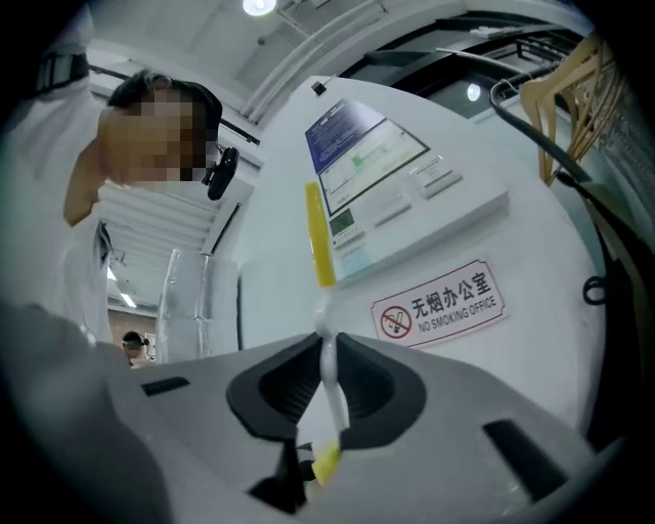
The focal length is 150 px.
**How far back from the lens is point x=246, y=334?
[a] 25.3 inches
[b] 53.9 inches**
a

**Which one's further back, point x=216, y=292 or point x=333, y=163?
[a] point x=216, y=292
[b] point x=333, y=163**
a

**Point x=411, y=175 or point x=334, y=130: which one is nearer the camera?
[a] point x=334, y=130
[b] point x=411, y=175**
b

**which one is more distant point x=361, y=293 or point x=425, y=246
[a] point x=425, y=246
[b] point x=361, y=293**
b

